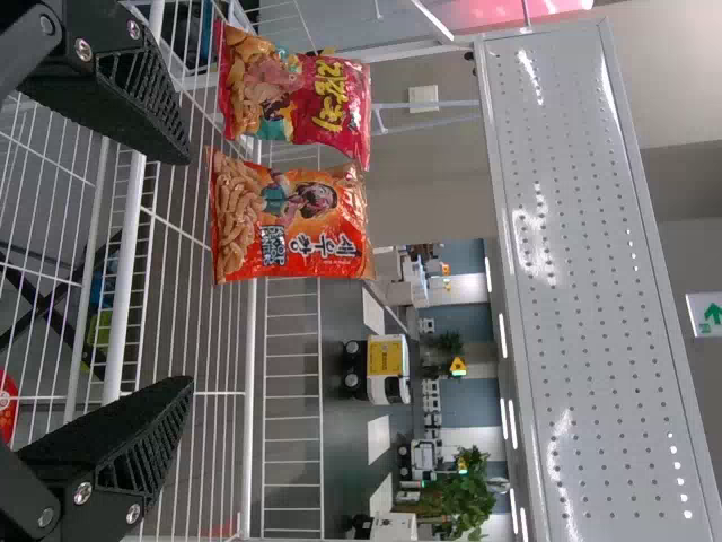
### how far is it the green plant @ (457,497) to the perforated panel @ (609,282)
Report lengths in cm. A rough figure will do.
741 centimeters

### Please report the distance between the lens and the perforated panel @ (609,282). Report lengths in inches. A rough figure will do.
21 inches

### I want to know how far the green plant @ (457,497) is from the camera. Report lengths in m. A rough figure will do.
6.93 meters

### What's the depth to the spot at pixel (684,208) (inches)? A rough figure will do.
81 inches

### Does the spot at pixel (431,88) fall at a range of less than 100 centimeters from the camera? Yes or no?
no

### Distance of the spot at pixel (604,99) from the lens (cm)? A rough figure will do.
61 centimeters

